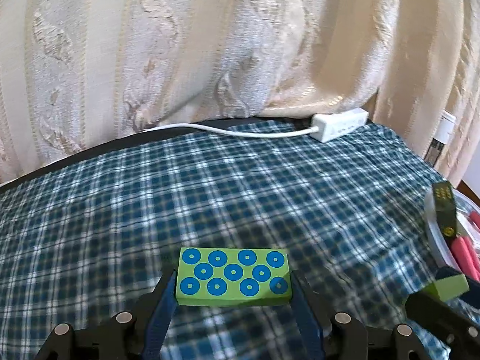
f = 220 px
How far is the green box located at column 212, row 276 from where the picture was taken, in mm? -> approximately 110 millimeters
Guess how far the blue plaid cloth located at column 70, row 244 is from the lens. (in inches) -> approximately 8.1 inches
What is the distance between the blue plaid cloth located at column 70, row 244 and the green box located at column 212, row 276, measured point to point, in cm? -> approximately 20.0 centimeters
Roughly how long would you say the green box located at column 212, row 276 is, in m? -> approximately 0.058 meters
